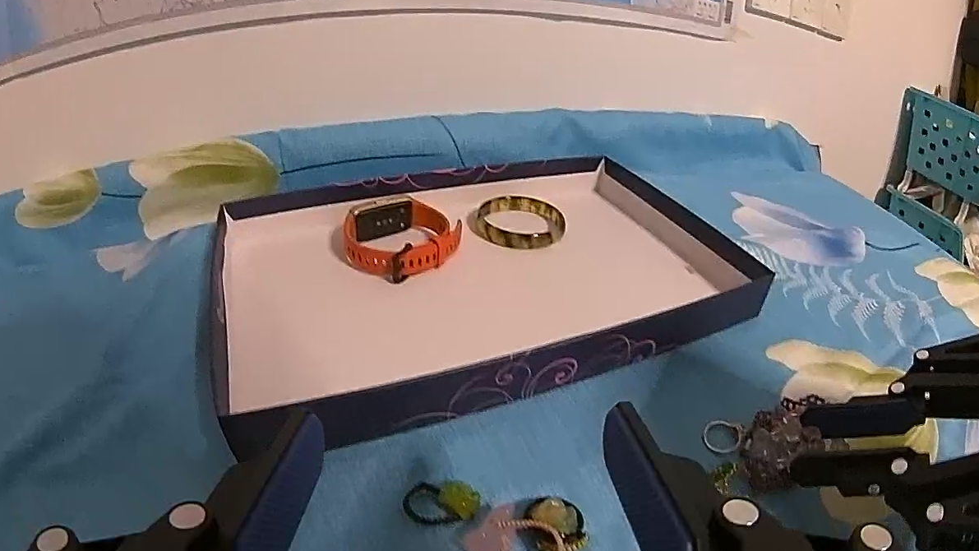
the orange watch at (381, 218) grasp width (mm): 70
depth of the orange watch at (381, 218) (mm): 318
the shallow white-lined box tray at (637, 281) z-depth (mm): 300
